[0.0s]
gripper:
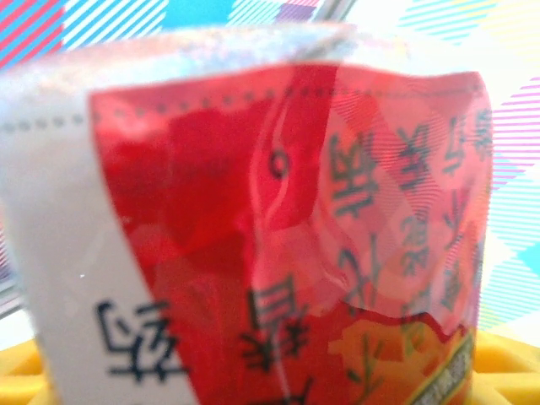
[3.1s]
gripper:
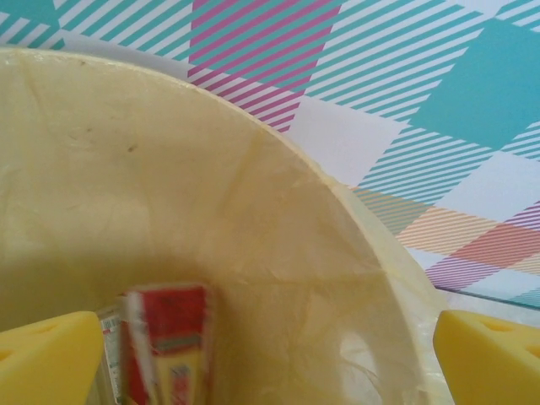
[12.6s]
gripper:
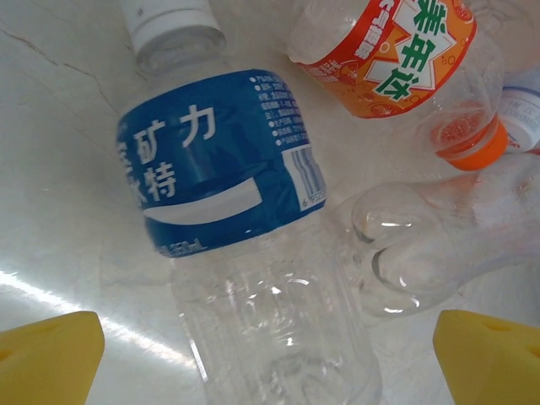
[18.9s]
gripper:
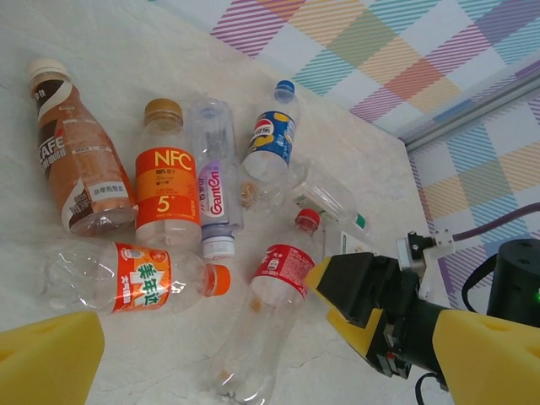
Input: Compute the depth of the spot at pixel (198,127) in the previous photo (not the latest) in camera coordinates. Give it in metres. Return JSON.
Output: {"value_m": 0.089}
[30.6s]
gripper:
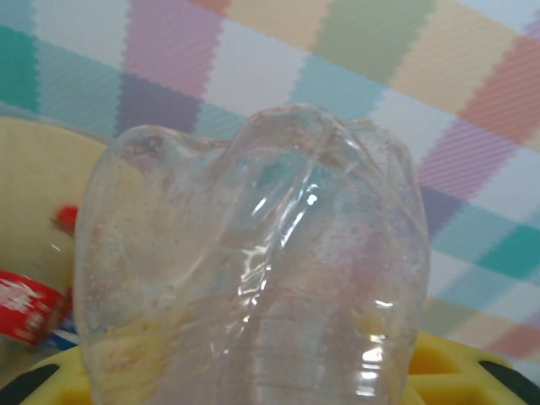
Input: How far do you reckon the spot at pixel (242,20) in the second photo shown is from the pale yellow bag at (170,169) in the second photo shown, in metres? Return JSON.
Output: {"value_m": 0.105}
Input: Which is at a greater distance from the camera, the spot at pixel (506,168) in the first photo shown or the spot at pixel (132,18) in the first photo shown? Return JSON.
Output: {"value": "spot at pixel (506,168) in the first photo shown"}
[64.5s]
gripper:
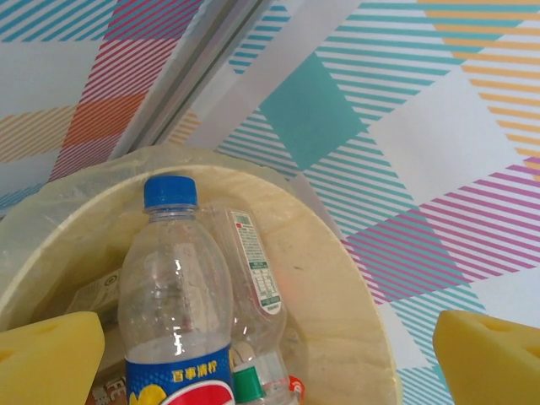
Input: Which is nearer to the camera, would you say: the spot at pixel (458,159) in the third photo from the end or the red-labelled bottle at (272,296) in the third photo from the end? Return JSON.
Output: {"value": "red-labelled bottle at (272,296) in the third photo from the end"}
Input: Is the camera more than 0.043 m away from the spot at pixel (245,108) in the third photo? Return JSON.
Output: {"value": true}
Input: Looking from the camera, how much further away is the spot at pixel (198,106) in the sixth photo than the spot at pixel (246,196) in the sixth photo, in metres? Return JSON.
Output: {"value_m": 0.153}
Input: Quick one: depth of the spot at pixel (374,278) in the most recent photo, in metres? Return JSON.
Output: {"value_m": 0.367}
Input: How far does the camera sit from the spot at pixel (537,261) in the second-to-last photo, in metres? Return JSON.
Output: {"value_m": 0.476}
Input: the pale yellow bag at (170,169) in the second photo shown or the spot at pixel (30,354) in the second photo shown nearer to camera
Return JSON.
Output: {"value": "spot at pixel (30,354) in the second photo shown"}
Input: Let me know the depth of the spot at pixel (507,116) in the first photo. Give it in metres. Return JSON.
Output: {"value_m": 0.420}
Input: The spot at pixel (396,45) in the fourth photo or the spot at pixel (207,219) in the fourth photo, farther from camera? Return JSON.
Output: {"value": "spot at pixel (396,45) in the fourth photo"}
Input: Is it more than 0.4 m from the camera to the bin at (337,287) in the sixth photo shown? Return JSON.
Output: {"value": false}
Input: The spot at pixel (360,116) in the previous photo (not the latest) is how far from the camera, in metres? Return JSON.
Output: {"value_m": 0.361}
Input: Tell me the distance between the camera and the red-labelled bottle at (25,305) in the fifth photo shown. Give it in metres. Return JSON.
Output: {"value_m": 0.277}
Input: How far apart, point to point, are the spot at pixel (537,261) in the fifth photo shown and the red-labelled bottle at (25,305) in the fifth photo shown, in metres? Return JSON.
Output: {"value_m": 0.631}
